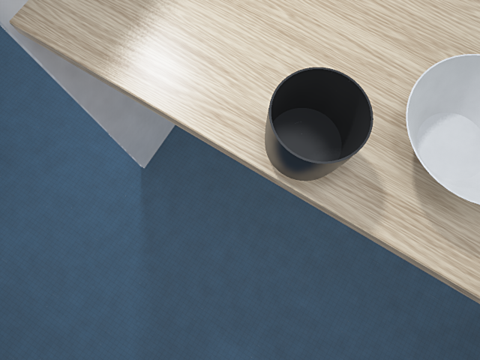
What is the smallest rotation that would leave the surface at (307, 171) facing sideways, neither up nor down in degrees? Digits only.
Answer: 2
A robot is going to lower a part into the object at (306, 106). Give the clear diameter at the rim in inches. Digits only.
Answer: 5.0
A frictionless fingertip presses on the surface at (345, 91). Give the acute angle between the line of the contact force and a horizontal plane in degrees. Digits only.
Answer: 1
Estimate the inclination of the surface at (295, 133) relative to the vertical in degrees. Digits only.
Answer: 90
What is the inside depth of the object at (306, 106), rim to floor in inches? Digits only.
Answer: 4.1
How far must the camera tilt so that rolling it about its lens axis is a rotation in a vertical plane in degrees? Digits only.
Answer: 76
